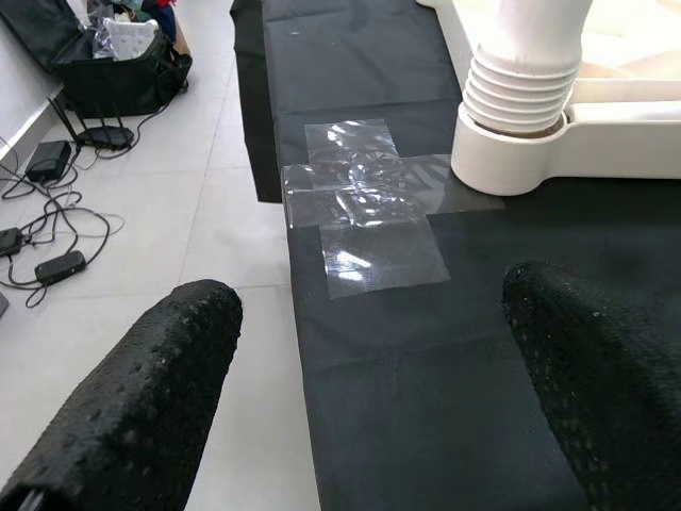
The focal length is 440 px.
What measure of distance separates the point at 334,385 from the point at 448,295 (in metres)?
0.074

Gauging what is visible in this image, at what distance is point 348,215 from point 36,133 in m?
1.616

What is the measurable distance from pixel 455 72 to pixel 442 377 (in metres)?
0.279

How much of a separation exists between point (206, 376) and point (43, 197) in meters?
1.484

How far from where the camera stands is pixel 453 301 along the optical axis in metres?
0.216

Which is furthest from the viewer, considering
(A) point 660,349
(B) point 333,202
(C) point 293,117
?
(C) point 293,117

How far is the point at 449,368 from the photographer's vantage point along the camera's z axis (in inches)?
7.55

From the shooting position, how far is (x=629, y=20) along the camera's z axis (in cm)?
37.6

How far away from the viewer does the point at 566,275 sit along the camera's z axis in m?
0.086

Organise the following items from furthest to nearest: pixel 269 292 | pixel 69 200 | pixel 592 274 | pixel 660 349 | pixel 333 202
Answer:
pixel 69 200, pixel 269 292, pixel 333 202, pixel 592 274, pixel 660 349

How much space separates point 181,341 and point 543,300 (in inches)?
2.65

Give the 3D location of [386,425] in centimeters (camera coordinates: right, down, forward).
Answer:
(1.7, 7.2, 17.6)

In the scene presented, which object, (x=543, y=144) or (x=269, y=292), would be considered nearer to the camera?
(x=543, y=144)

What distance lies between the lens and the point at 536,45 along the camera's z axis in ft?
0.654

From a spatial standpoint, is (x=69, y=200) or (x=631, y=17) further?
(x=69, y=200)

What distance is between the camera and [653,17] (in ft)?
1.176

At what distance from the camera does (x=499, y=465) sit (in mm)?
166

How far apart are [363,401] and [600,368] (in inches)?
5.05

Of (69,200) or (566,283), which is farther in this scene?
(69,200)

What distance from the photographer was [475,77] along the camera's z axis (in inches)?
9.06

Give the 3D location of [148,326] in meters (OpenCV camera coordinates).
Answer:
(-0.034, 0.013, 0.074)

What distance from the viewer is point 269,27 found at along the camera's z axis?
0.451 meters

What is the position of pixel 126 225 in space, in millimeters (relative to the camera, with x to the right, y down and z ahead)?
(-612, -72, 1193)
